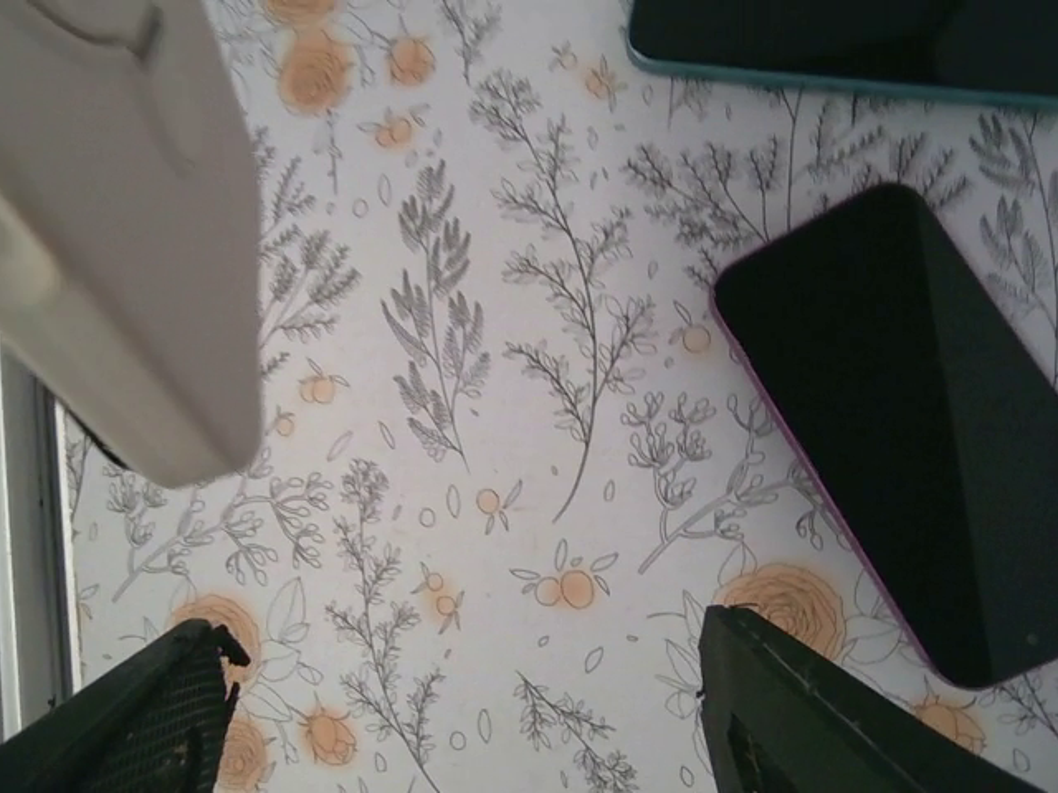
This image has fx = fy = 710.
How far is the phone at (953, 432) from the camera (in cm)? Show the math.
Actual span ≈ 7.2 cm
Edge pixels: (832, 510), (1044, 375)
Apparent span = √((1044 − 832)² + (510 − 375)²) = 251 px
Distance from the camera = focal length × actual span ÷ apparent span = 710 × 7.2 ÷ 251 = 20.4 cm
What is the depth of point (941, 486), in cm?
21.2
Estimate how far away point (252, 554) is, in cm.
26.8
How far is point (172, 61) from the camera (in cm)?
8.7
